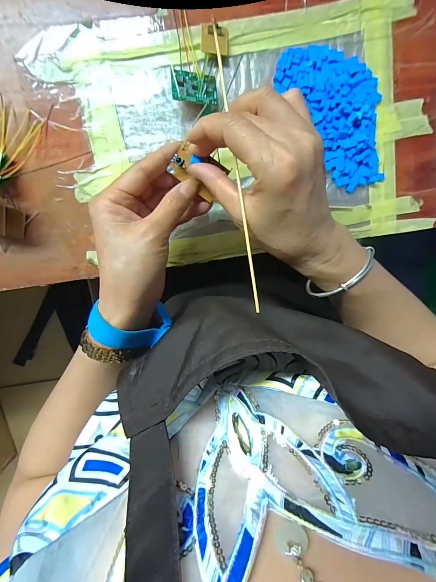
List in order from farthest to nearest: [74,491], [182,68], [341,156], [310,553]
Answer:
1. [341,156]
2. [182,68]
3. [74,491]
4. [310,553]

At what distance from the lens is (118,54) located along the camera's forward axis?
0.268 meters

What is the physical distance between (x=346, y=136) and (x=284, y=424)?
279 millimetres

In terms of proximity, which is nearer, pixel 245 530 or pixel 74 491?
pixel 245 530

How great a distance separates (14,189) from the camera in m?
0.286

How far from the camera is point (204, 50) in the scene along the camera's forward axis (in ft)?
0.866

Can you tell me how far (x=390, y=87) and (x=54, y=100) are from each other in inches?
13.38

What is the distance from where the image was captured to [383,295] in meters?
0.251

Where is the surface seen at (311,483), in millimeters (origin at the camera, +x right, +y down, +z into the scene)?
(52, 106, 153)

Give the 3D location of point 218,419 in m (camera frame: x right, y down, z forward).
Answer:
(0.000, 0.088, 0.190)

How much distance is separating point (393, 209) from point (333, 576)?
12.60 inches

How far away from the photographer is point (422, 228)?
315 mm

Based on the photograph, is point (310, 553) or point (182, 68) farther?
point (182, 68)

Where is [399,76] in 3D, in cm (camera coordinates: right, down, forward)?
(18.8, -22.1, 28.7)

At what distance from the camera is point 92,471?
0.553 feet

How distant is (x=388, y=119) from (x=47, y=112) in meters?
0.348

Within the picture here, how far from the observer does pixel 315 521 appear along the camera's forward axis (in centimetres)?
13.5

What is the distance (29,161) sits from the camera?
0.281 meters

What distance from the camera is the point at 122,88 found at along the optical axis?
273 millimetres

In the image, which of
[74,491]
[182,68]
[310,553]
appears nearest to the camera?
[310,553]

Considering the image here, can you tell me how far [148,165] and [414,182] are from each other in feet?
0.936

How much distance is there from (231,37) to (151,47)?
0.078 metres
